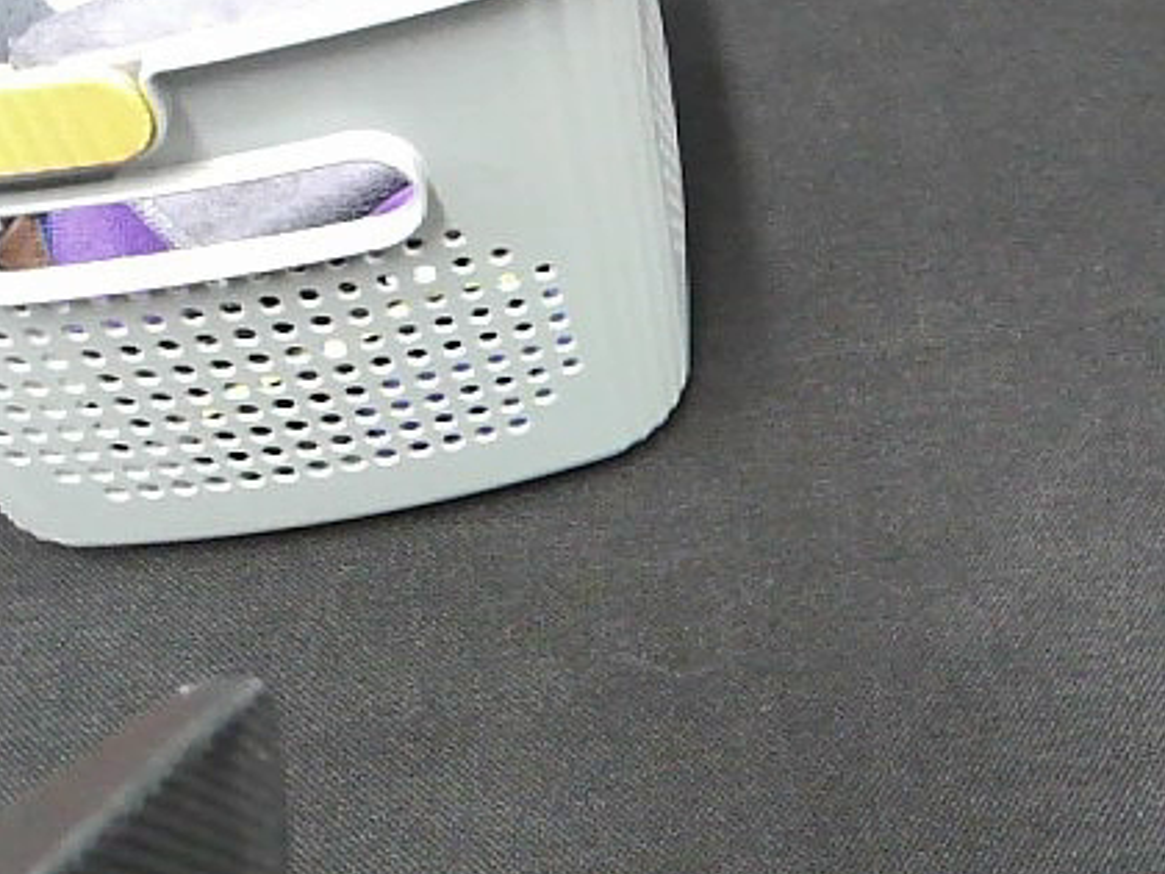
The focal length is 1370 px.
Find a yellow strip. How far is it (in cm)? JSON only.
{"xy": [6, 134], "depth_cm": 28.9}
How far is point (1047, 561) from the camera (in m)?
0.40
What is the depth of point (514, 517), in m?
0.43
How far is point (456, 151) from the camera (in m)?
0.32
